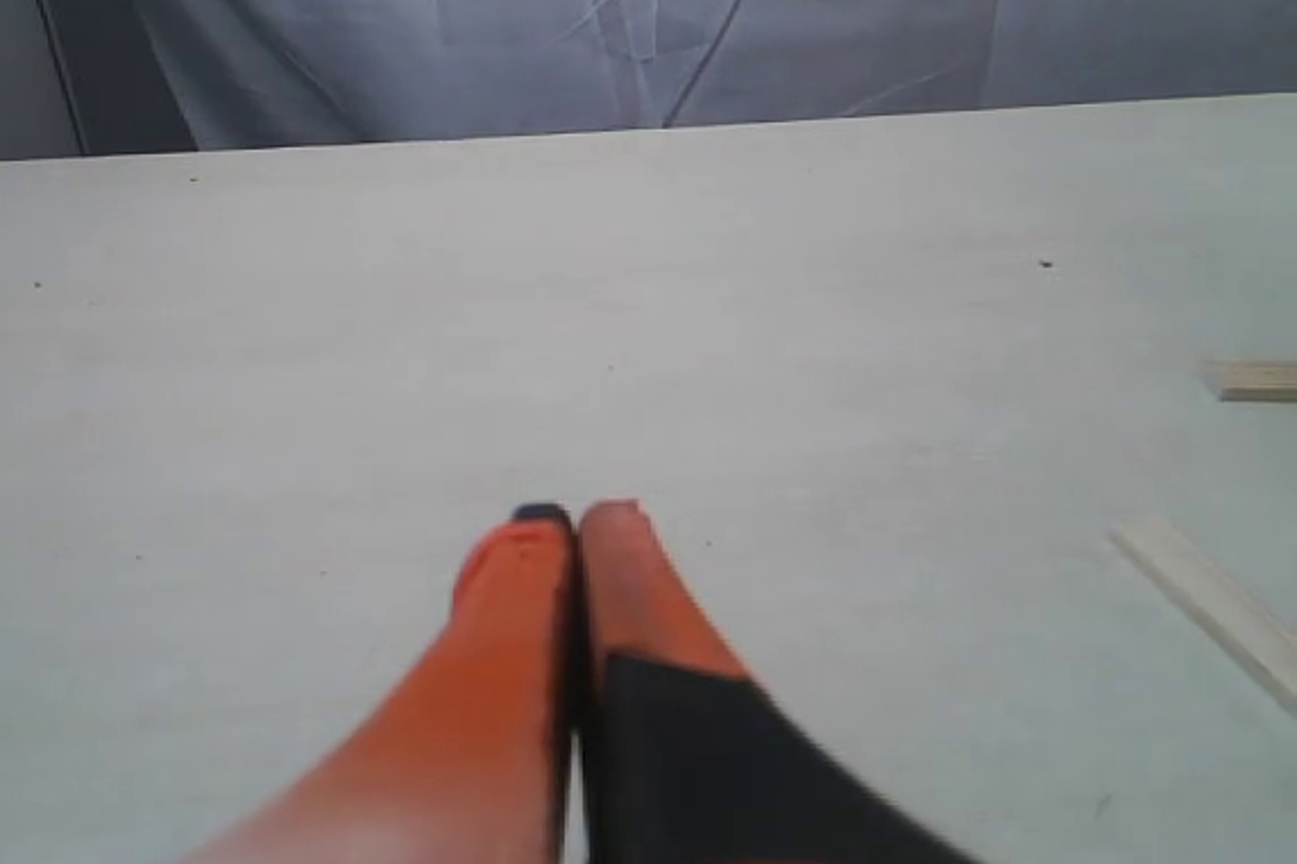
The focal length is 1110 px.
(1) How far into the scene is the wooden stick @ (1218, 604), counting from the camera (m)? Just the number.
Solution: 0.350
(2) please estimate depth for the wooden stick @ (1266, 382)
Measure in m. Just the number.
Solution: 0.448
